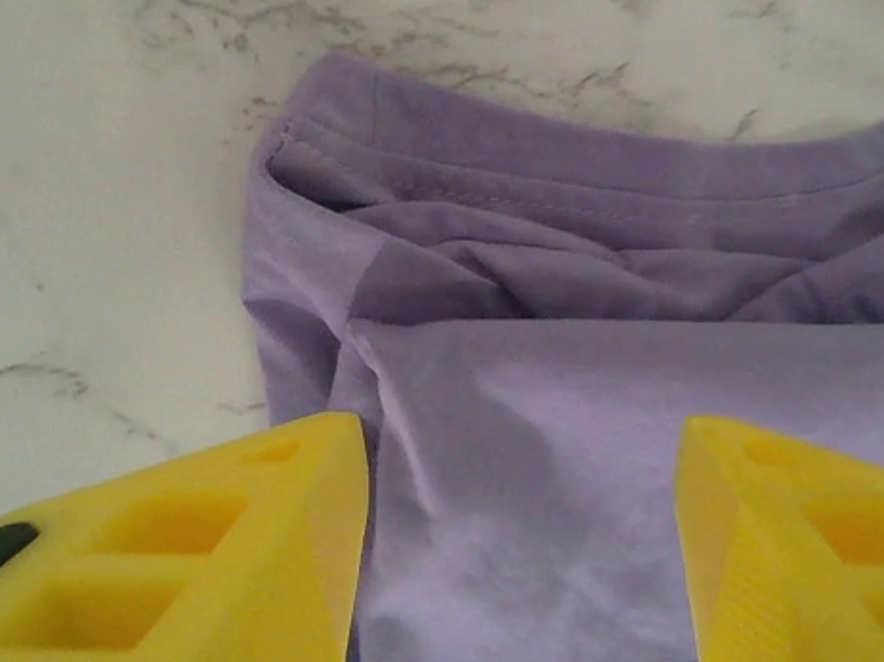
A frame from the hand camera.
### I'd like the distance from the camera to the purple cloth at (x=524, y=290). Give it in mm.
151mm.

